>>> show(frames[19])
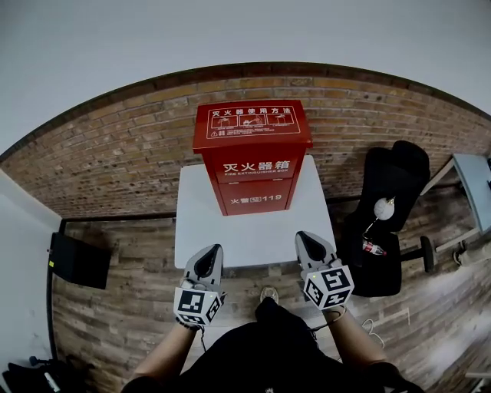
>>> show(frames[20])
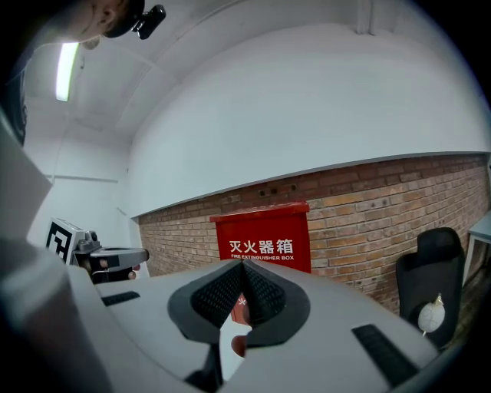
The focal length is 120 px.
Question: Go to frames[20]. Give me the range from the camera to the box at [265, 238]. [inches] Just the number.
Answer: 13.7

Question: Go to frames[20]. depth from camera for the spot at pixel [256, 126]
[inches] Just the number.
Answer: 24.0

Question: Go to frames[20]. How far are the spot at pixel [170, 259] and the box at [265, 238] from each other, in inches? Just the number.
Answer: 52.5

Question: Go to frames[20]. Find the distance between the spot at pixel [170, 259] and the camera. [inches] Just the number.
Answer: 43.6

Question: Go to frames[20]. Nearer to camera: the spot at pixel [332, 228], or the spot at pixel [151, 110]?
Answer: spot at pixel [332, 228]

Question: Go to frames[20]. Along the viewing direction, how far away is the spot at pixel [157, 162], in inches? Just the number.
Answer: 41.8

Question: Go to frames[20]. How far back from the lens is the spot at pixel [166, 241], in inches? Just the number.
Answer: 45.1

